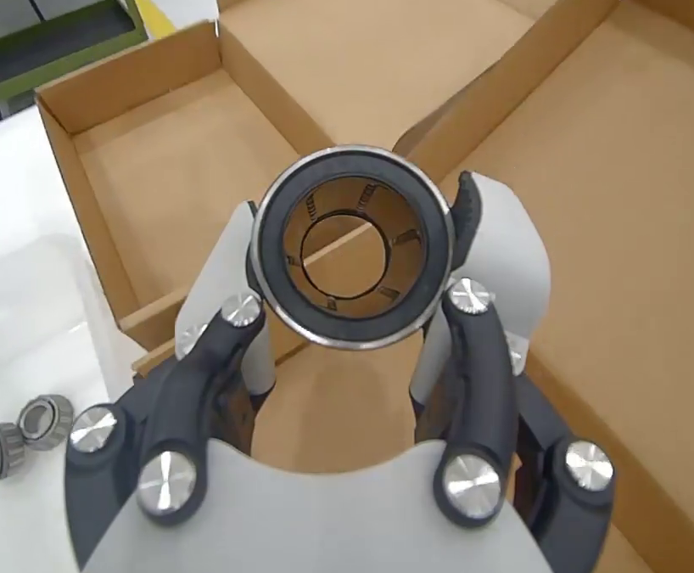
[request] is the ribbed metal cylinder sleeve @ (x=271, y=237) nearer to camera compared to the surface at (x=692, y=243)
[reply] Yes
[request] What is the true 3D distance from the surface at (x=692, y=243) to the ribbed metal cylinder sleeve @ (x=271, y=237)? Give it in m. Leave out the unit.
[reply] 0.228
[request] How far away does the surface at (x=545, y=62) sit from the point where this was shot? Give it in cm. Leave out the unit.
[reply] 23.2
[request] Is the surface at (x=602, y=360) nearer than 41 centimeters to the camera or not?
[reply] Yes
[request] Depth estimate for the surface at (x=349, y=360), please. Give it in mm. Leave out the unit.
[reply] 321
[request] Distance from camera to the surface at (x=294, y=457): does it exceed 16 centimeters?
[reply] Yes
